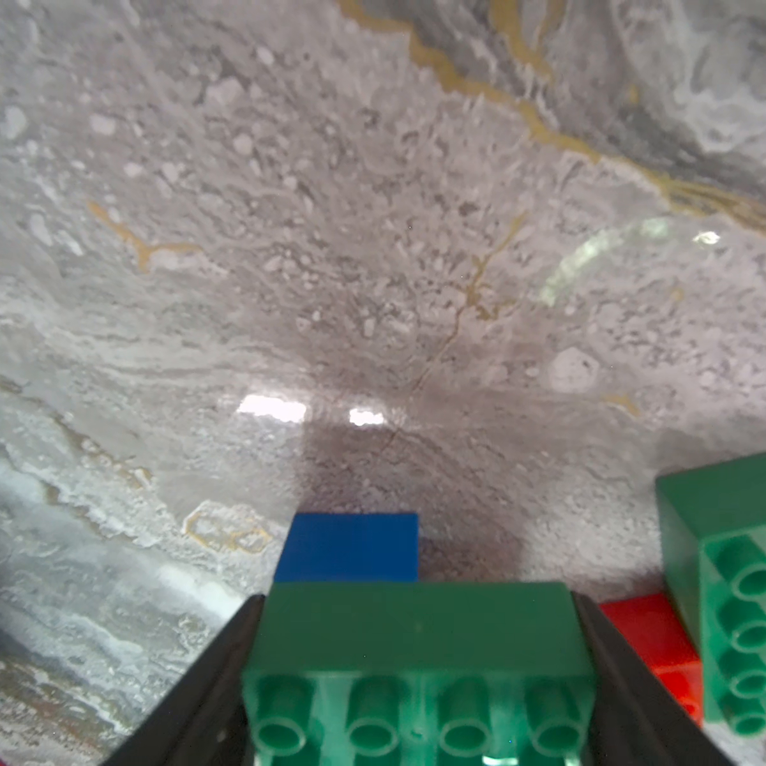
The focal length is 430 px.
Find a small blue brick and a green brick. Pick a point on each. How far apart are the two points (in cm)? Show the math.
Small blue brick: at (348, 546), depth ≈ 10.2 cm
Green brick: at (417, 637), depth ≈ 8.0 cm
Difference in the image plane ≈ 1.8 cm
Depth difference = 10.2 - 8.0 = 2.2 cm
Straight-line distance = √(difference in the image plane² + depth difference²) = √(1.8² + 2.2²) = 2.8 cm
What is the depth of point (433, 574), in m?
0.12
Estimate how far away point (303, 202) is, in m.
0.08
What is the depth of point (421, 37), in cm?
6.9
